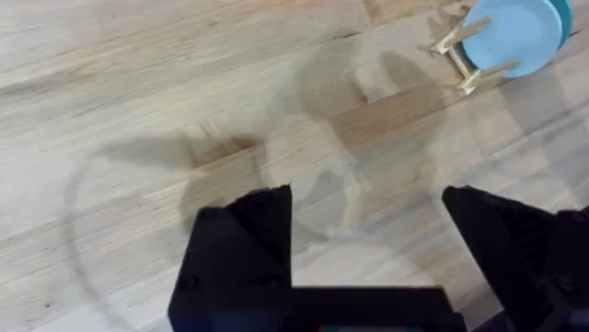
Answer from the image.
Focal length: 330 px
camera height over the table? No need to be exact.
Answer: around 39 cm
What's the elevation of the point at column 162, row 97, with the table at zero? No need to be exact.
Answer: around 0 cm
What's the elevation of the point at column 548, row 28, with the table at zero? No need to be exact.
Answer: around 11 cm
